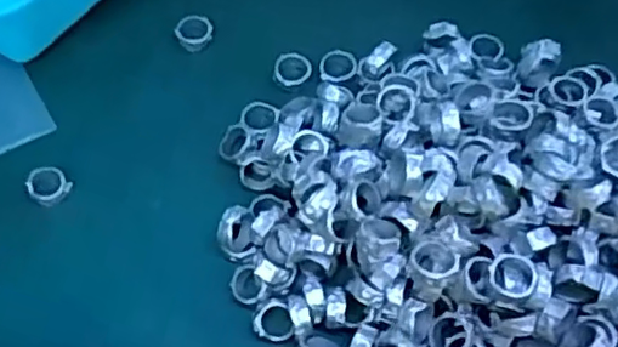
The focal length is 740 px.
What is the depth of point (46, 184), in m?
0.399
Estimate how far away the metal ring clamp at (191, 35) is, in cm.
44.3
